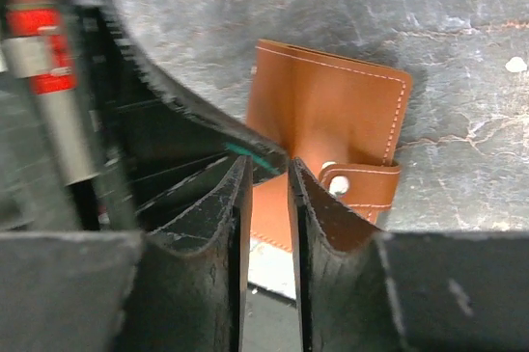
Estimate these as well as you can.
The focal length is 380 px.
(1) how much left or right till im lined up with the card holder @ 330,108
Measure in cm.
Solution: 2.9 centimetres to the right.
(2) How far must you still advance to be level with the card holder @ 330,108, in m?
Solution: 0.035 metres.
